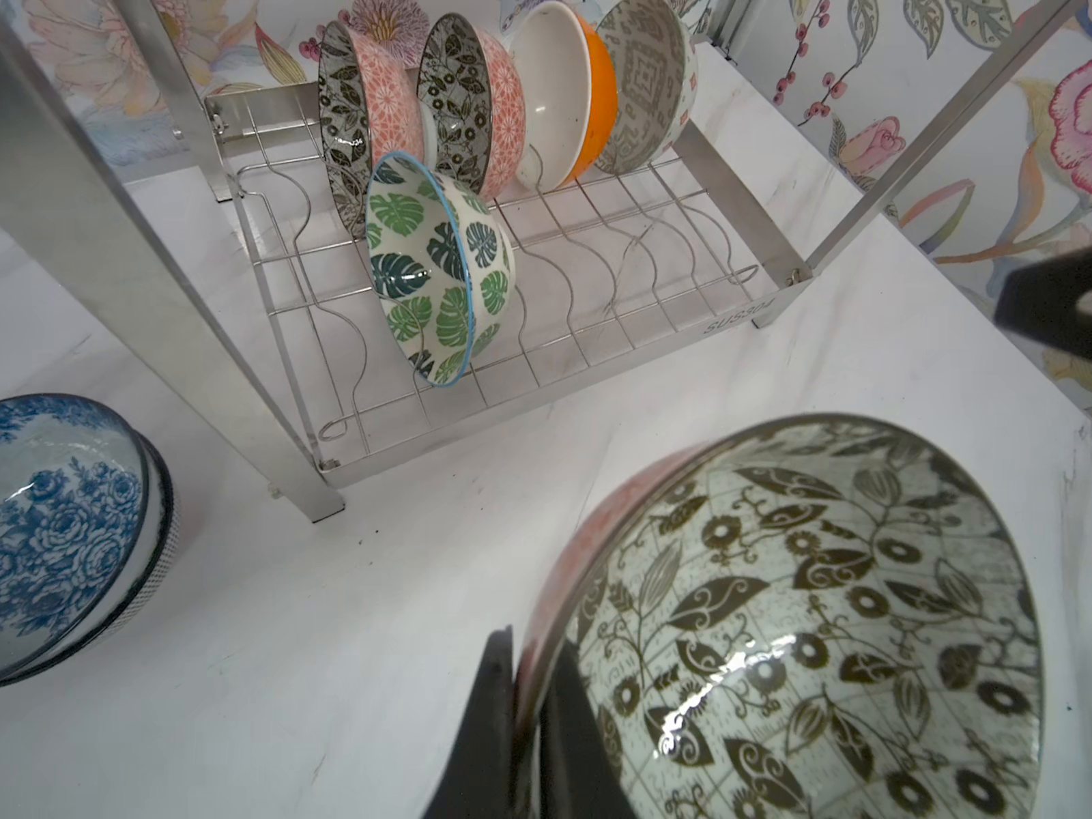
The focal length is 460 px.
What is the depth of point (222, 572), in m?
0.264
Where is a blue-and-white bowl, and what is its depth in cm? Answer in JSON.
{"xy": [15, 538], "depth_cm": 22.8}
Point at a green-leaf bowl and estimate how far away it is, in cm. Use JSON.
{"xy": [439, 278], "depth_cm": 31.3}
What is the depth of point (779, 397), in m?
0.380
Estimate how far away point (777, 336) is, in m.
0.406
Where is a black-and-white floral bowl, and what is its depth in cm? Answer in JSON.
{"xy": [837, 624], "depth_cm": 12.5}
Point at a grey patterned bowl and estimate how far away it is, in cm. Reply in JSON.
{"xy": [648, 84], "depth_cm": 39.0}
